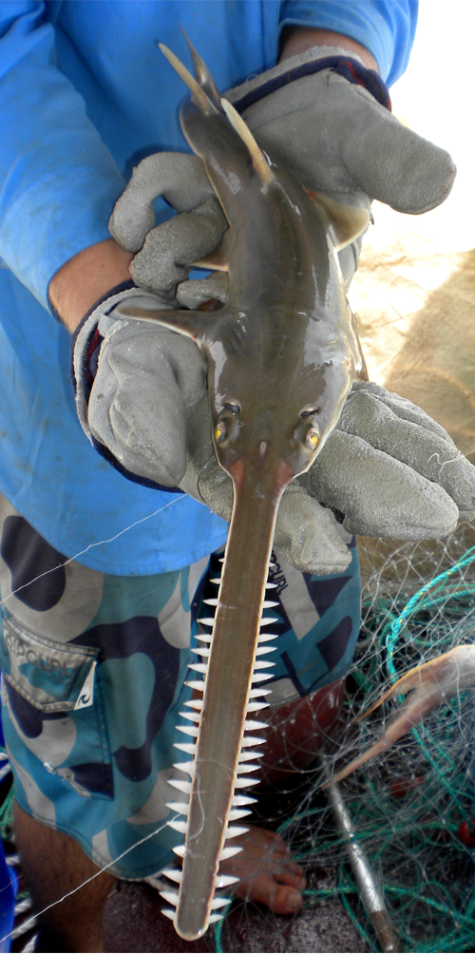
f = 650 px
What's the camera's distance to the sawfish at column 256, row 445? 42.5cm, roughly.
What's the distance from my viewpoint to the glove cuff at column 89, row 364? About 49.4cm.
